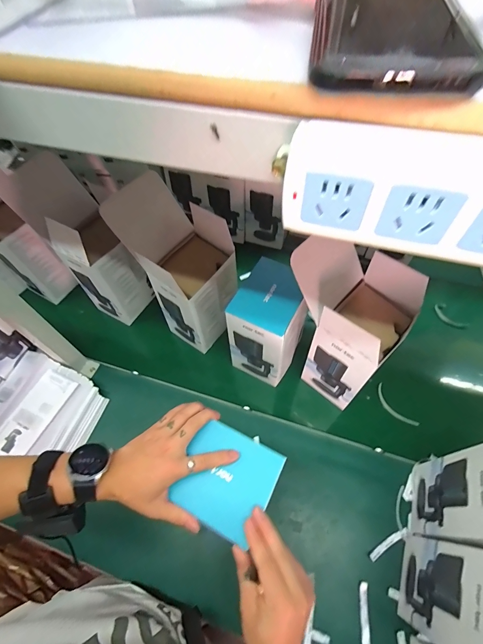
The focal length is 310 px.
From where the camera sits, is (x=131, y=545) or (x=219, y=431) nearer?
(x=219, y=431)

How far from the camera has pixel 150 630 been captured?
14.36 inches

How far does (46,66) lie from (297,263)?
14.33 inches

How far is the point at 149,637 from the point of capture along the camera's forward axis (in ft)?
1.155

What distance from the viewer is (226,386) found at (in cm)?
86.3

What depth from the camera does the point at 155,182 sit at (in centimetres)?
58.8

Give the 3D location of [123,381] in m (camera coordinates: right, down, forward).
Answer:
(-0.285, 0.144, 0.750)

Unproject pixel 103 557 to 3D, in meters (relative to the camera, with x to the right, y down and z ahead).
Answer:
(-0.257, 0.440, 0.578)

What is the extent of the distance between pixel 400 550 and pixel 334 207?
2.061ft

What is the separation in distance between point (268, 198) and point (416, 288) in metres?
0.450

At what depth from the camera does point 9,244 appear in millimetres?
698

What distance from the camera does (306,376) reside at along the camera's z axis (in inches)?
27.27

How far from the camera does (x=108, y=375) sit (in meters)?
0.751

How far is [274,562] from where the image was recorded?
1.118 ft

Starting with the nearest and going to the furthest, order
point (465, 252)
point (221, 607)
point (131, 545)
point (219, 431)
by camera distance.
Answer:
point (465, 252) < point (219, 431) < point (221, 607) < point (131, 545)

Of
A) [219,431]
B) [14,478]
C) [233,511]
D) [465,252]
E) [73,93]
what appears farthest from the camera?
[219,431]

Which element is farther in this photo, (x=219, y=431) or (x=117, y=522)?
(x=117, y=522)

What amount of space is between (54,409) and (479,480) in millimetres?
748

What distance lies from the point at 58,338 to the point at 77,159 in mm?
600

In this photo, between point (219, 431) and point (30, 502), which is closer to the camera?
point (30, 502)

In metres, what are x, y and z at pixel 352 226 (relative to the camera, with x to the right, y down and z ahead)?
(0.062, -0.054, 0.173)

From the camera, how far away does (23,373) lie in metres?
0.682

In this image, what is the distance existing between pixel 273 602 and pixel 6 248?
32.44 inches
